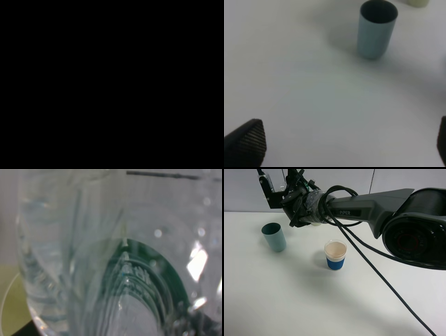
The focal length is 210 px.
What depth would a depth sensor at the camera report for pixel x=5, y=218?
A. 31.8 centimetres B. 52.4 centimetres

A

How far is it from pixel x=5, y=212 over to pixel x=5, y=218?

0.8 centimetres

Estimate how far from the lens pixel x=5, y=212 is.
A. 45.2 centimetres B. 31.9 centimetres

B

